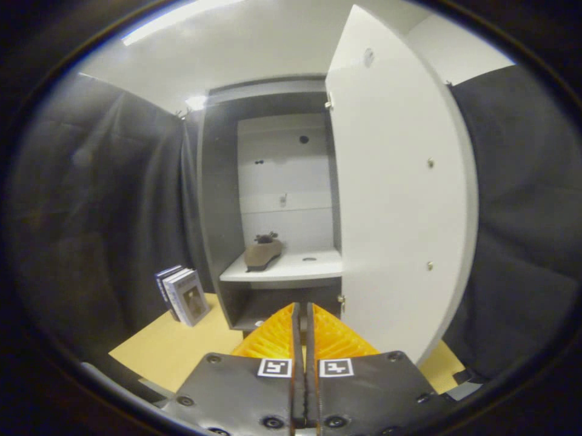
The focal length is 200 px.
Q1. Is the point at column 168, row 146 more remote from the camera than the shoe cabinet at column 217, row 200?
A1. yes

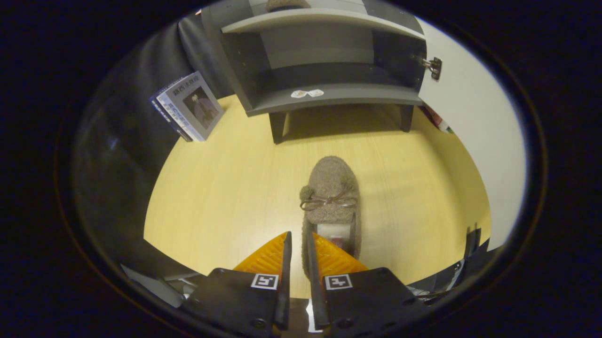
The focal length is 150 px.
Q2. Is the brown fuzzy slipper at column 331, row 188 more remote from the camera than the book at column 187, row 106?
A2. no

